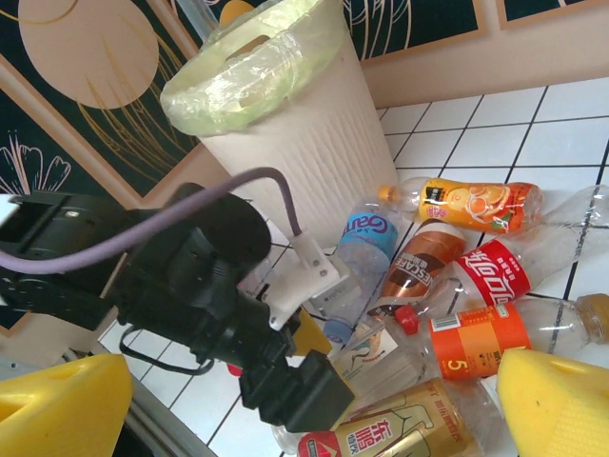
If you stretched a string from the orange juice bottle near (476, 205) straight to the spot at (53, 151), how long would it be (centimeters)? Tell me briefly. About 74.1 cm, straight-line.
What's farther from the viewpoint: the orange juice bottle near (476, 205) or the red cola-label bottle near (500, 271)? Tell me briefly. My answer is the orange juice bottle.
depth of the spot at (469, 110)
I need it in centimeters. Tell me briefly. Estimated at 65.7 cm.
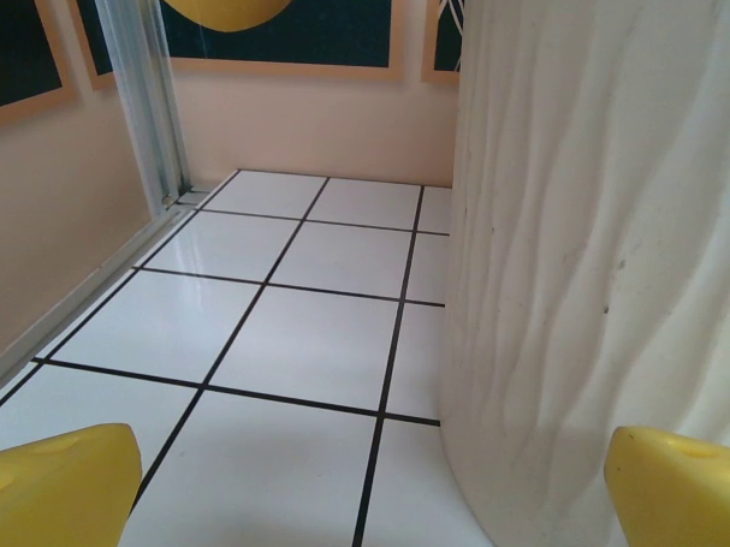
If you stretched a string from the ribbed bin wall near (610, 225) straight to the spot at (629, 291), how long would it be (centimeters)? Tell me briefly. About 1.5 cm, straight-line.
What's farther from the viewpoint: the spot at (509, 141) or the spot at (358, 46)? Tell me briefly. My answer is the spot at (358, 46).
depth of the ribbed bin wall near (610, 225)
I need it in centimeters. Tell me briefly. Estimated at 10.0 cm.
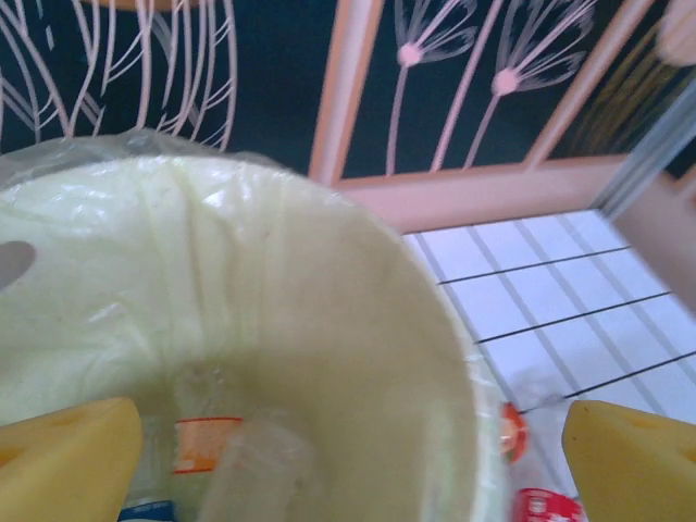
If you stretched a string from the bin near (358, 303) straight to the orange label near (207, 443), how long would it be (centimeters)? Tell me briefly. About 18.5 cm, straight-line.
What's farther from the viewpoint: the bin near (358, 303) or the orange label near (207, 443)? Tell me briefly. My answer is the orange label.
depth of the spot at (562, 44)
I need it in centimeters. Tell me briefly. Estimated at 50.4 cm.
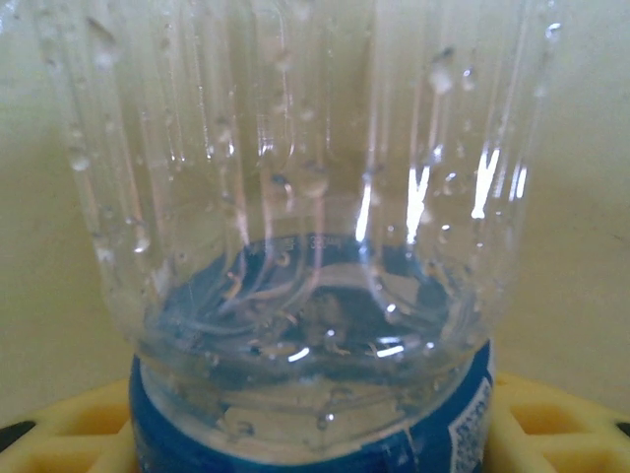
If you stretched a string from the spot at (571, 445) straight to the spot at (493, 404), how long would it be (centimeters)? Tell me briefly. About 1.4 cm, straight-line.
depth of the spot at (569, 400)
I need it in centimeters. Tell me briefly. Estimated at 7.0 cm.
